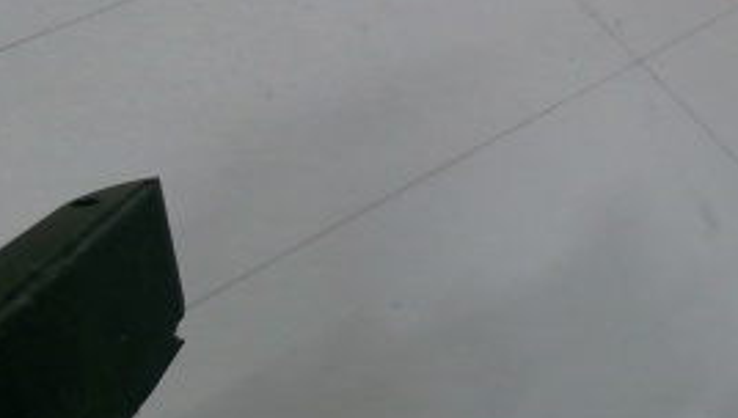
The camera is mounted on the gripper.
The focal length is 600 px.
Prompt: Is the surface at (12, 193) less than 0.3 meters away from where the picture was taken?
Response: Yes.

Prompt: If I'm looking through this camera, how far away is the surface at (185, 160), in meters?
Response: Roughly 0.154 meters.

